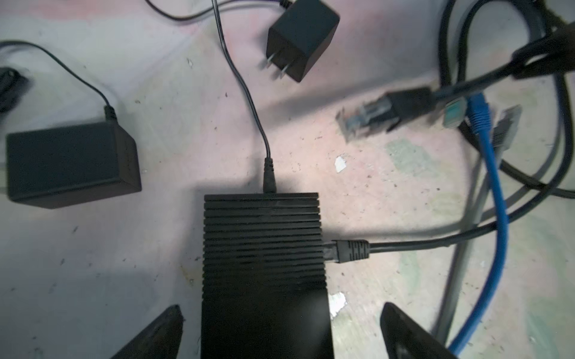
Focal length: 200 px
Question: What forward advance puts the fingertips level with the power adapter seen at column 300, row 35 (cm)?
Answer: 11.6 cm

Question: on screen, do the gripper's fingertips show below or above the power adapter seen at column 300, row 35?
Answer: below

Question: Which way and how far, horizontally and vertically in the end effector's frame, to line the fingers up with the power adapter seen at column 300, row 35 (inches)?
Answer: right: 0.7 in, up: 4.7 in

